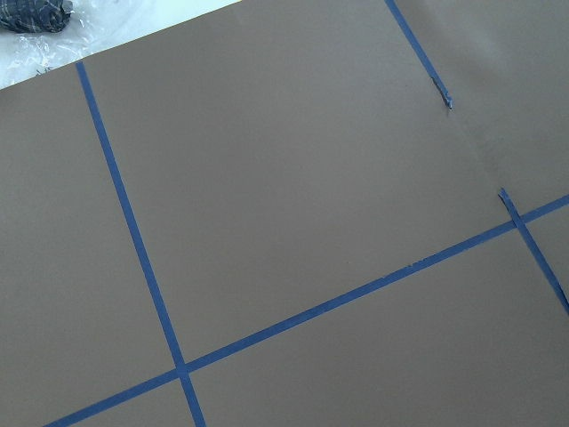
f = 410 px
Question: Which object, the spot at x=52, y=77 or the spot at x=263, y=349, has more distance to the camera? Reply in plain English.
Answer: Of the spot at x=52, y=77 and the spot at x=263, y=349, the more distant from the viewpoint is the spot at x=52, y=77.

Question: Is the spot at x=388, y=318 nearer than 30 centimeters to the camera or not?
Answer: No

Question: Depth reading at the spot at x=46, y=337? Give it in cm. Reply in plain English.
Answer: The depth of the spot at x=46, y=337 is 44.2 centimeters.

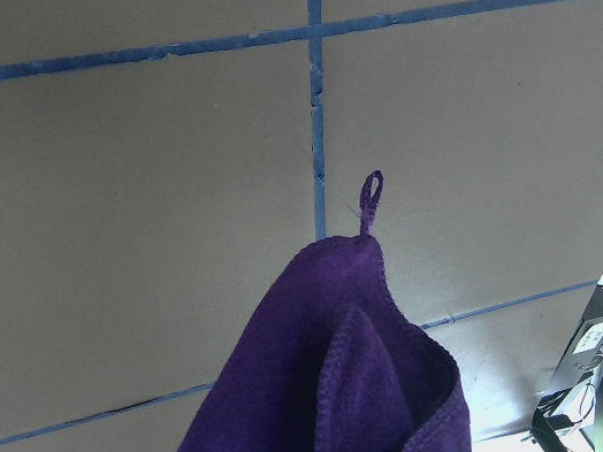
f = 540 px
Question: Which object, the spot at x=261, y=177 or the spot at x=199, y=438, has more distance to the camera? Reply in plain English.
Answer: Of the spot at x=261, y=177 and the spot at x=199, y=438, the more distant from the viewpoint is the spot at x=261, y=177.

Question: Is the spot at x=323, y=168 nearer than 30 centimeters to the camera or not?
Answer: No

Question: Depth reading at the spot at x=74, y=303? Give it in cm. Reply in plain English.
Answer: The depth of the spot at x=74, y=303 is 49.1 centimeters.

